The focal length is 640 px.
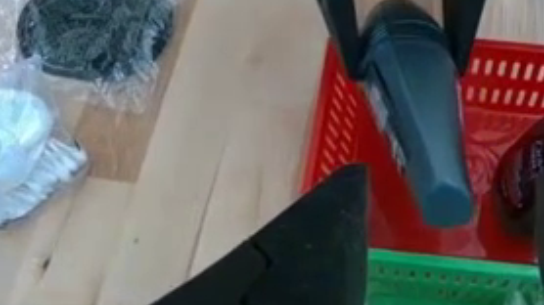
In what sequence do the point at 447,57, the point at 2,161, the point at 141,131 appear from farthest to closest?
the point at 141,131
the point at 2,161
the point at 447,57

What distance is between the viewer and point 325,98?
308 millimetres

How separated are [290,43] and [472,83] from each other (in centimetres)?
11.6

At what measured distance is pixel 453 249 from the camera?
1.067 ft

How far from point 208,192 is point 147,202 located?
0.109 feet

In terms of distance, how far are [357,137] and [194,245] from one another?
10.3 centimetres

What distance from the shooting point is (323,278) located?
2.80 inches

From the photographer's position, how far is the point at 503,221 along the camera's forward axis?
0.994 ft

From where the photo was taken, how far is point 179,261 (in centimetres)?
35.5

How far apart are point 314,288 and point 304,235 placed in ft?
0.038

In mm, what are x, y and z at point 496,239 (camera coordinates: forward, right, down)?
(320, 116, 46)

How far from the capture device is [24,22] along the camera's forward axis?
0.423 m

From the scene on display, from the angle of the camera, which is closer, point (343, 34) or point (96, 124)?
point (343, 34)

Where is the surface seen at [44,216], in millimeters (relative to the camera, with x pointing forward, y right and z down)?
(378, -120, 33)

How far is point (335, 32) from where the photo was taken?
0.868ft

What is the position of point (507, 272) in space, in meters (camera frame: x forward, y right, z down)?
(0.264, 0.101, 0.052)

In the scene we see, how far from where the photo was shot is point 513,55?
0.303 m

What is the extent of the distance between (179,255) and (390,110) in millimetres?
159

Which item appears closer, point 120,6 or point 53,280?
point 53,280

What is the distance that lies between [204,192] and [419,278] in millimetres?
134

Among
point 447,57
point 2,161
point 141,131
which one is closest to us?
point 447,57

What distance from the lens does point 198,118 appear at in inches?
15.01

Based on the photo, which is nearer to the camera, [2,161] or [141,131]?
[2,161]
